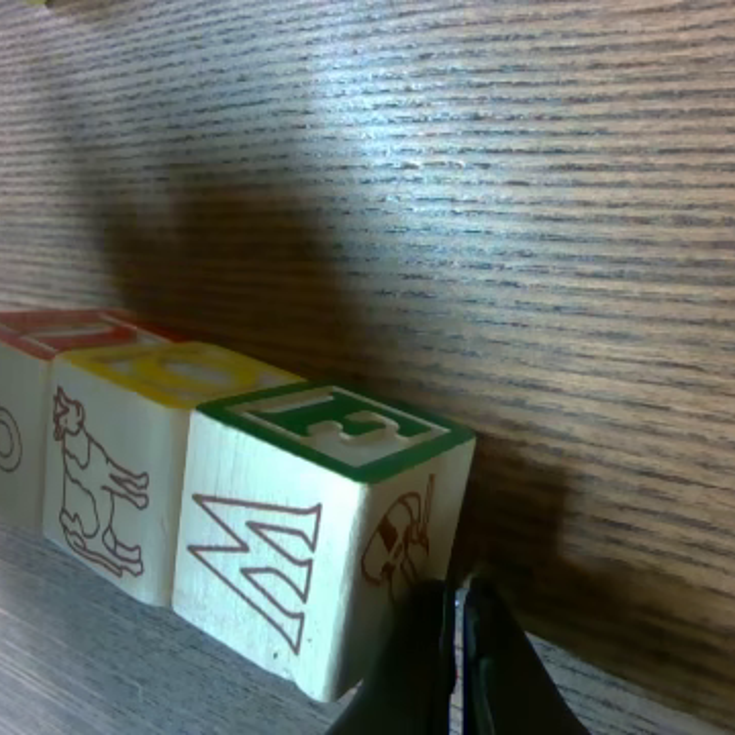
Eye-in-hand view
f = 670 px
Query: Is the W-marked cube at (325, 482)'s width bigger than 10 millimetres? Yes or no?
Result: Yes
